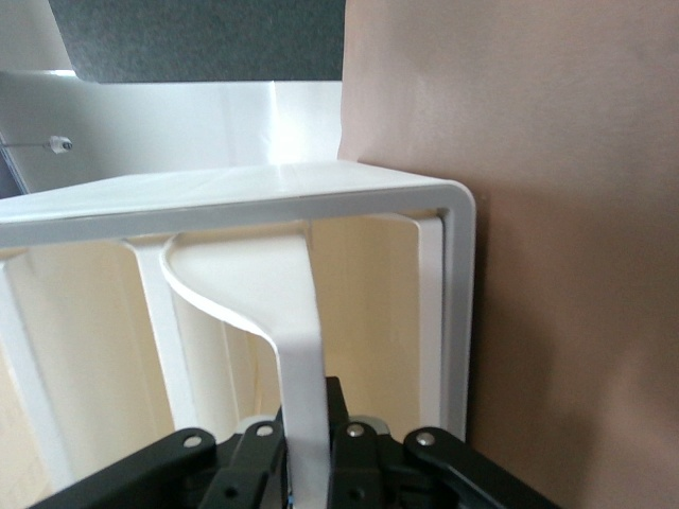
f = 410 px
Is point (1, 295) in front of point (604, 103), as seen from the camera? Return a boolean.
False

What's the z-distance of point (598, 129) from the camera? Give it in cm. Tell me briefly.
Point (598, 129) sits about 13.0 centimetres away.

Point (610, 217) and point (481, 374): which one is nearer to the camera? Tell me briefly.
Closer: point (610, 217)

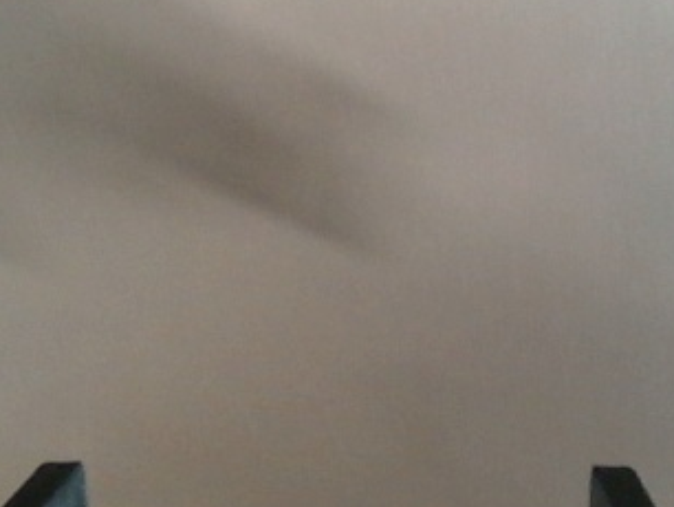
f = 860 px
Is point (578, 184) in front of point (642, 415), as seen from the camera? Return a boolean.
True

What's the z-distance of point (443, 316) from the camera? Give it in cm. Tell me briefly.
Point (443, 316) sits about 24.8 centimetres away.

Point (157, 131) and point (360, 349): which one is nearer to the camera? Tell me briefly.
Closer: point (157, 131)

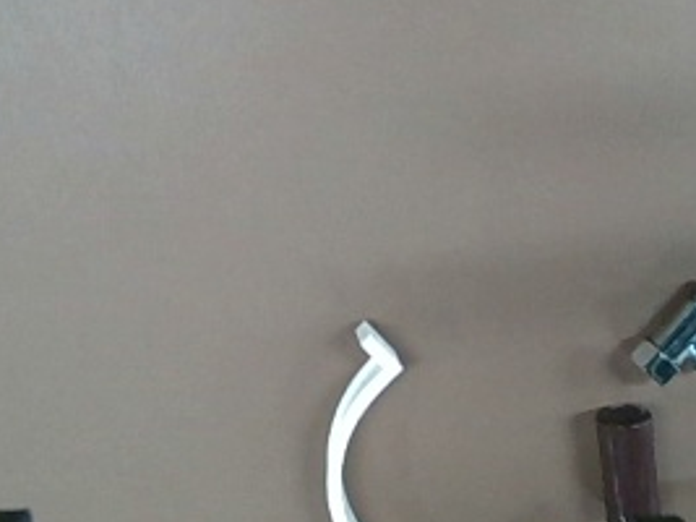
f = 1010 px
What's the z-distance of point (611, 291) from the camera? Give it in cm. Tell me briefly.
Point (611, 291) sits about 53.4 centimetres away.

